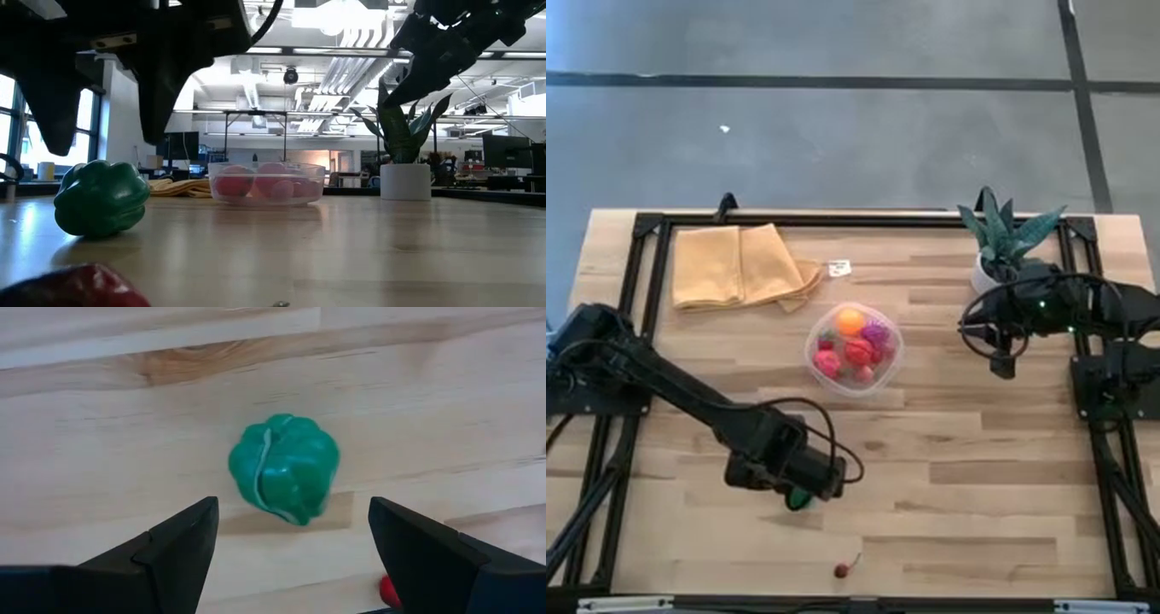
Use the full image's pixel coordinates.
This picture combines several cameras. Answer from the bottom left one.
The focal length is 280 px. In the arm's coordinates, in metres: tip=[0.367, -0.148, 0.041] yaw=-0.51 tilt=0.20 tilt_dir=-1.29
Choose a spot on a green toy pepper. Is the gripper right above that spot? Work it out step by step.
Green toy pepper: at (283, 469)
Where the gripper would land: (293, 492)
Offset right in the image ≈ -0.004 m
Offset up in the image ≈ 0.011 m
Image right, in the arm's axes = (cos(yaw), sin(yaw)) = (cos(-0.51), sin(-0.51)) = (0.873, -0.488)
Image up, in the arm's axes = (-sin(yaw), cos(yaw)) = (0.488, 0.873)
Move = offset right × image right + offset up × image up = -0.004 × (0.873, -0.488) + 0.011 × (0.488, 0.873) = (0.002, 0.012) m
Goal = tip + move = (0.367, -0.148) + (0.002, 0.012) = (0.369, -0.136) m
Distance to move = √(0.002² + 0.012²) = 0.012 m
Lined up (within 0.02 m)? 0.012 < 0.02, so yes
